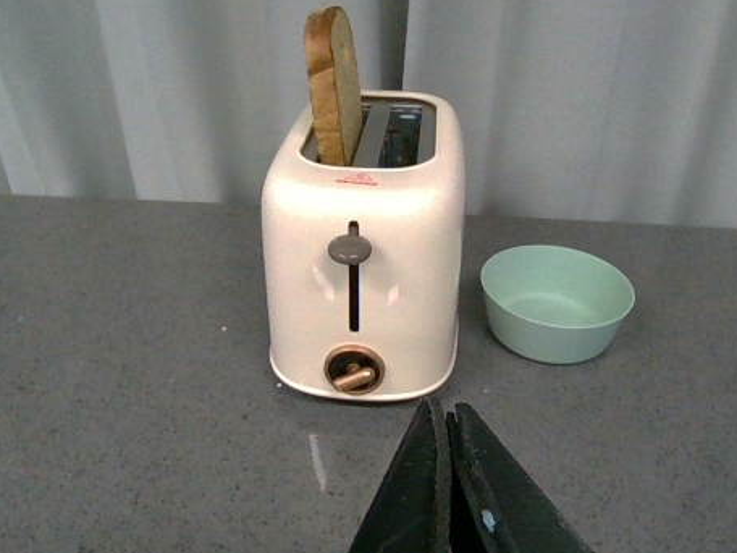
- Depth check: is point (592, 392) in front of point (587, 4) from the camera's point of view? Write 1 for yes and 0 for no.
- 1
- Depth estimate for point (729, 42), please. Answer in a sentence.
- That's 60.2 centimeters.
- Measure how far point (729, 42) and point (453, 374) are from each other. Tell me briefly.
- roughly 42.1 centimeters
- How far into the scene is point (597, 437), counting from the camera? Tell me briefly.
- Depth: 42.6 centimeters.
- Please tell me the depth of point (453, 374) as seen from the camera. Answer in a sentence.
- I'd estimate 48.4 centimeters.
